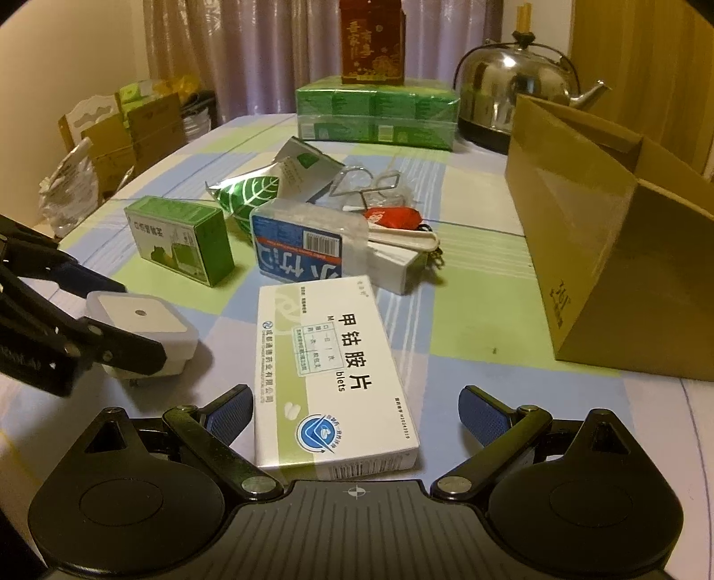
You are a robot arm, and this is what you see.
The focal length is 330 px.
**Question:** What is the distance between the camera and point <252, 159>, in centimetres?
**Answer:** 46.5 cm

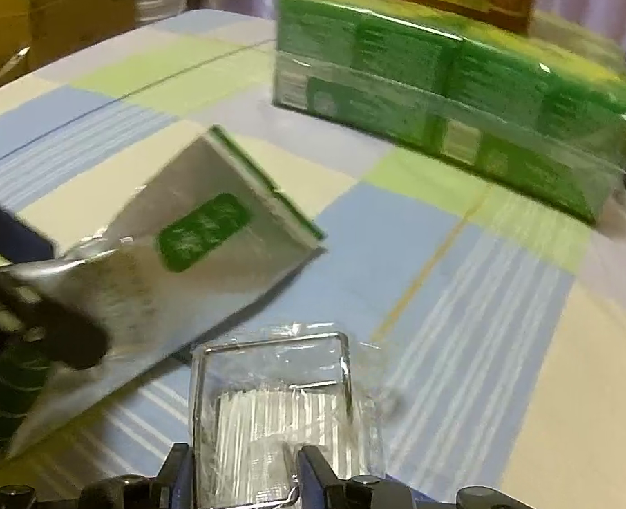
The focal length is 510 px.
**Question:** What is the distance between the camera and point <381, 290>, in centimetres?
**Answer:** 25.0 cm

